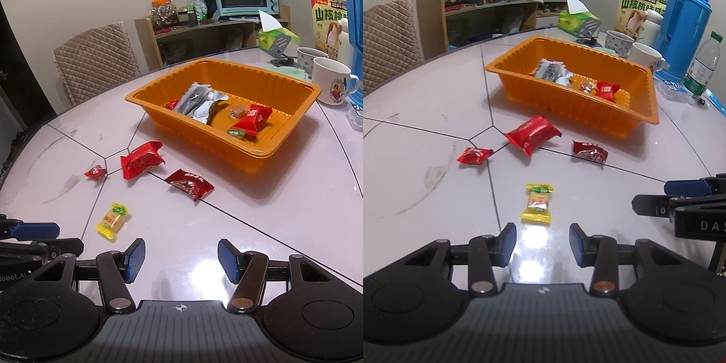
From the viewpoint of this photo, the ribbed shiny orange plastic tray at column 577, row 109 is 0.305 m away.
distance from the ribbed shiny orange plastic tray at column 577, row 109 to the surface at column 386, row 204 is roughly 0.308 m
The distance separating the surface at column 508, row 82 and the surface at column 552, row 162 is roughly 0.152 m.
